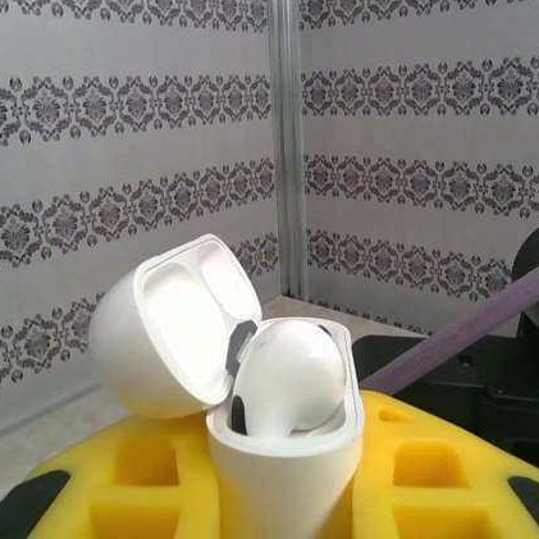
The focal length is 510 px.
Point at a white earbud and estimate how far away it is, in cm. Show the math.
Pixel: (289, 379)
Edge pixels: (236, 378), (346, 378)
Size in the image = 346 − 236 = 110 px
Actual size ≈ 1.5 cm
Distance = focal length × actual size / size in the image = 510 × 1.5 / 110 = 7.0 cm
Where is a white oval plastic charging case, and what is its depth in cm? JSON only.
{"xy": [182, 324], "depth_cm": 7.3}
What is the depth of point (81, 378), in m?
0.640
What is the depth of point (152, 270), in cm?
7.1
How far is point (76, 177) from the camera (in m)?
0.604
